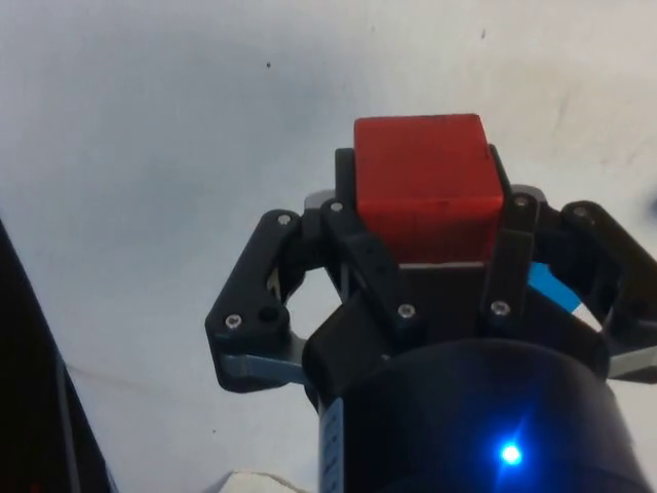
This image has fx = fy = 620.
What's the spatial distance between the point at [230, 32] and the point at [165, 314], in cm? Tell me briefly. -> Roughly 24 cm in a straight line.
How far back from the lens is the point at [392, 58], in cm? Tell me briefly. -> Roughly 34 cm from the viewpoint.
How far into the scene is the point at [529, 155], counting from the camera, in cm? Answer in a sentence. -> I'd estimate 38 cm.
What's the depth to the point at [84, 441], in cm? Tell me briefly. -> 63 cm or so.
When you look at this picture and think about how far things are from the camera, which would you say is nearer, the point at [165, 314] or the point at [230, 32]? Answer in a sentence. -> The point at [230, 32] is closest.
How much distance separates the camera from the point at [64, 247], in cm? Answer in a sentence. -> Its depth is about 43 cm.
Please tell me the depth of the point at [612, 66] as seen from the camera. Use cm. Tell me briefly. -> 34 cm, roughly.
Judging from the image, how far is the point at [392, 58] from the point at [612, 66], in cm? Tell me briefly. -> Straight line: 12 cm.
